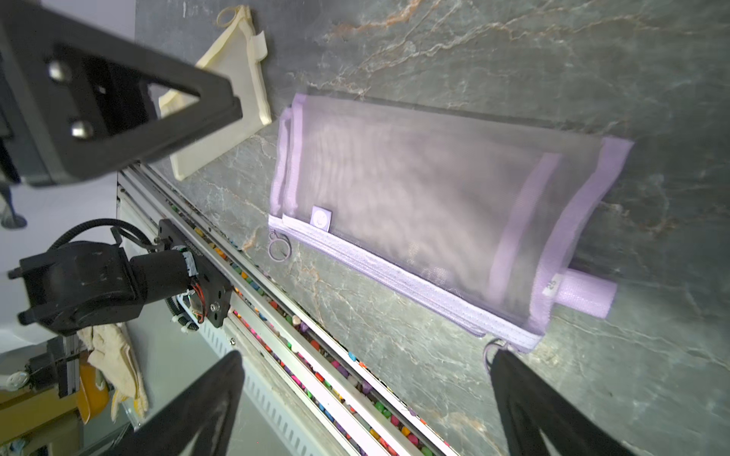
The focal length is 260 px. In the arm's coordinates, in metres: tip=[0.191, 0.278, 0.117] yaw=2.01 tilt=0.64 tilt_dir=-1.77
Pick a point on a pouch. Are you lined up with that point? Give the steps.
Pouch: at (414, 205)
Where the gripper would land if lowered straight down: (444, 283)
Offset right in the image ≈ -0.024 m
Offset up in the image ≈ 0.052 m
Image right, in the arm's axes = (cos(yaw), sin(yaw)) = (cos(2.01), sin(2.01)) = (-0.425, 0.905)
Image up, in the arm's axes = (-sin(yaw), cos(yaw)) = (-0.905, -0.425)
Move = offset right * image right + offset up * image up = -0.024 * (-0.425, 0.905) + 0.052 * (-0.905, -0.425) = (-0.037, -0.044) m
New position = tip + move = (0.191, 0.278) + (-0.037, -0.044) = (0.154, 0.234) m
Length of the move = sqrt((-0.037)^2 + (-0.044)^2) = 0.057 m
Lined up (within 0.02 m)? 0.057 >= 0.02, so no
